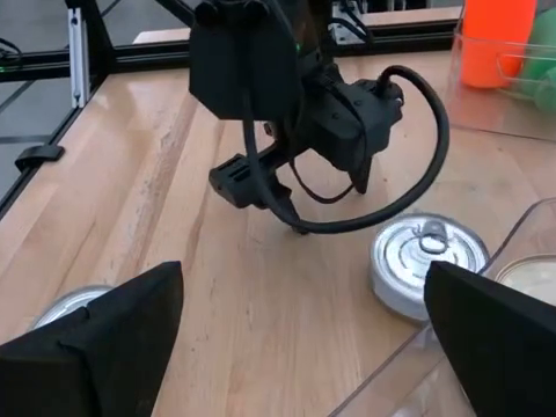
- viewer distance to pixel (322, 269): 0.32m
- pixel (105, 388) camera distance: 0.06m
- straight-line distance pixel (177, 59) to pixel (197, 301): 0.47m
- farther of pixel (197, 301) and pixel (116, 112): Pixel (116, 112)
